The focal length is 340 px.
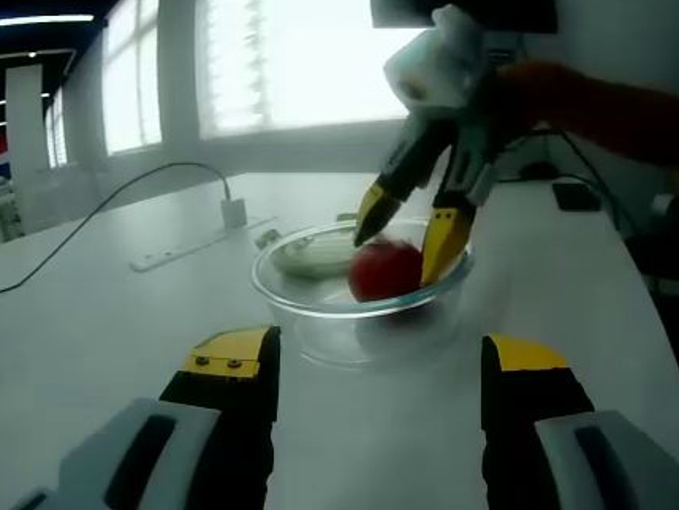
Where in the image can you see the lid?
[312,251]

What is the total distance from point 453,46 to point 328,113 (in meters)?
1.509

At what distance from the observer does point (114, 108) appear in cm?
306.5

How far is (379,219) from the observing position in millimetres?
292

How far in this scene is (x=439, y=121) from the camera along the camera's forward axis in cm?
24.9

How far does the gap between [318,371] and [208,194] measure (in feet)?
2.828

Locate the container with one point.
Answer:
(331, 301)

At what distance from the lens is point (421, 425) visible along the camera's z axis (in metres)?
0.169

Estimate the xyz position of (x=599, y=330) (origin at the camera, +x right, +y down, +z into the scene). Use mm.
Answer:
(197, 70, 200)

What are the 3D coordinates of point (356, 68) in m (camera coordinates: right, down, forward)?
(0.070, -0.876, 1.414)

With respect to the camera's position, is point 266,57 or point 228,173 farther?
point 228,173

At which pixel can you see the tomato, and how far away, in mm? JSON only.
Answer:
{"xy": [386, 270], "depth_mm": 259}

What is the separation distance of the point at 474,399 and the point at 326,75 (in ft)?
5.459

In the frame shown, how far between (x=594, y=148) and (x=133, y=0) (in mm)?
4446

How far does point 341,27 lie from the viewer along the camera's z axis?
1.379m

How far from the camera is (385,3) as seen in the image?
0.752 meters

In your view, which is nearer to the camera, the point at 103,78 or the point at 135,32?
the point at 135,32

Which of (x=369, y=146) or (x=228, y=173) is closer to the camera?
(x=369, y=146)

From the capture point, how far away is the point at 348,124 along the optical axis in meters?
1.535

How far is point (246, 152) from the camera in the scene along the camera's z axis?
1.977 meters
